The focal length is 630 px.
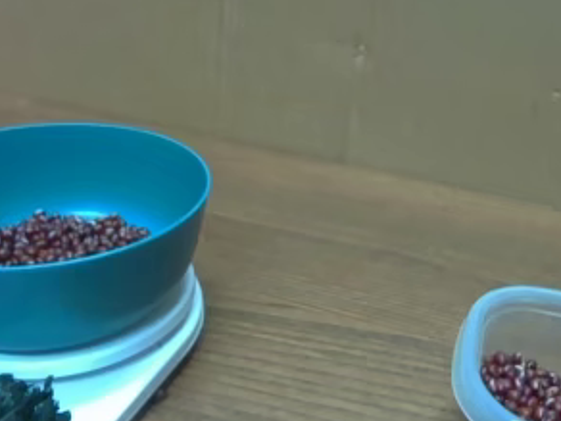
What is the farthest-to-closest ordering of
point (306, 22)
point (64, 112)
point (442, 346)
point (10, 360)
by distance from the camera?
point (64, 112), point (306, 22), point (442, 346), point (10, 360)

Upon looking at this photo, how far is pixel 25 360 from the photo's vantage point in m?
0.32

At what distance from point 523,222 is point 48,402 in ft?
1.73

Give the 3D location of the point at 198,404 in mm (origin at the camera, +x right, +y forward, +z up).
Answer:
(-42, 348, -104)

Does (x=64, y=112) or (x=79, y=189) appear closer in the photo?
(x=79, y=189)

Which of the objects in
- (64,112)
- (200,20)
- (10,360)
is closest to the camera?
(10,360)

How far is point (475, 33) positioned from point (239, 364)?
1.215 ft

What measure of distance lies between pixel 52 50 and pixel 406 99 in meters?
0.41

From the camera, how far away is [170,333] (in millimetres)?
362

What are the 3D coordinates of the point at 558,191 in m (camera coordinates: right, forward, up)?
(0.272, 0.581, 0.018)

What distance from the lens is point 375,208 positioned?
564 mm

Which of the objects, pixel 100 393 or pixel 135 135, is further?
pixel 135 135

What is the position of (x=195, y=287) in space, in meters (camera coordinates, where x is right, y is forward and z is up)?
(-0.051, 0.399, -0.047)

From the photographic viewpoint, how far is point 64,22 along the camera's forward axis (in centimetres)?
71.5

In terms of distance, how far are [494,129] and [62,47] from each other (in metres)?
0.48

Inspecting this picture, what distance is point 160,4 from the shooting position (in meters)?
0.66

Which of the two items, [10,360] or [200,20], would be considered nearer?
[10,360]

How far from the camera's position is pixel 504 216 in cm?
56.7

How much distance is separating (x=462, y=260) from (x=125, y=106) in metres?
0.43

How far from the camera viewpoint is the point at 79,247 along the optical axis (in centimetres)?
38.9

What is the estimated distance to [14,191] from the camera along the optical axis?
41.4 centimetres

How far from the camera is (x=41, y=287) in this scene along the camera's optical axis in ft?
0.93

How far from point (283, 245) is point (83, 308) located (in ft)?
0.72
